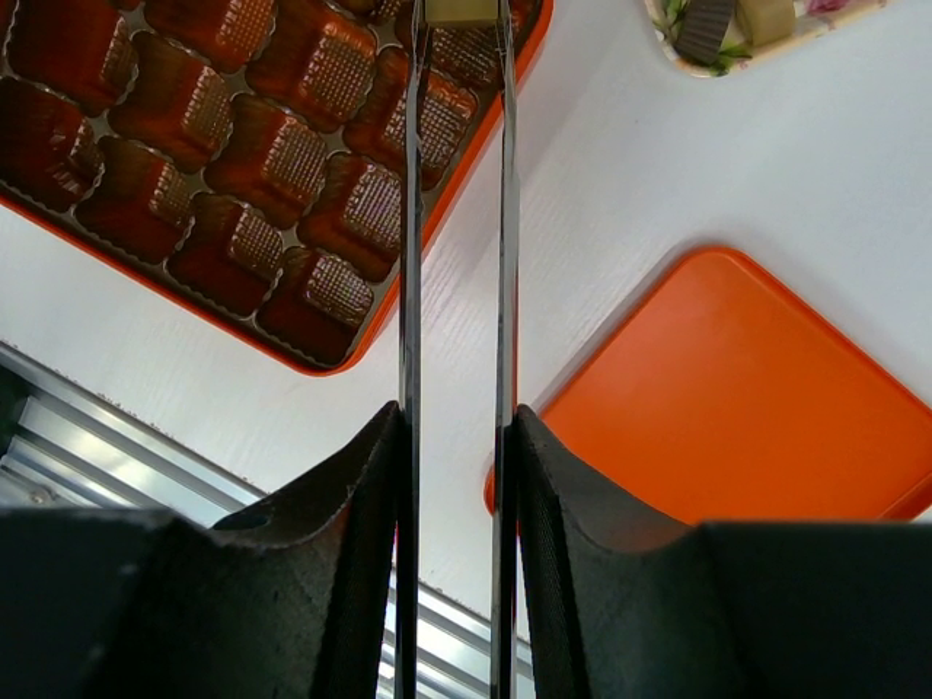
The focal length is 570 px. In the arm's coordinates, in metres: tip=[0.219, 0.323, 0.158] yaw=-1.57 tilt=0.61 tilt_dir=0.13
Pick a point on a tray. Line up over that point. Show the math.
Tray: at (227, 93)
Spot straight below the gripper: (489, 310)
Error right in the image: about -0.099 m
Error up in the image: about 0.093 m
Image right, in the arm's axes = (cos(yaw), sin(yaw)) = (cos(-1.57), sin(-1.57)) = (0.001, -1.000)
Image up, in the arm's axes = (-sin(yaw), cos(yaw)) = (1.000, 0.001)
Move = error right * image right + error up * image up = -0.099 * (0.001, -1.000) + 0.093 * (1.000, 0.001) = (0.093, 0.099) m
Goal = tip + move = (0.219, 0.323) + (0.093, 0.099) = (0.312, 0.422) m
Length of the move = sqrt(0.093^2 + 0.099^2) = 0.136 m
Lined up already (within 0.02 m)? 0.136 >= 0.02, so no
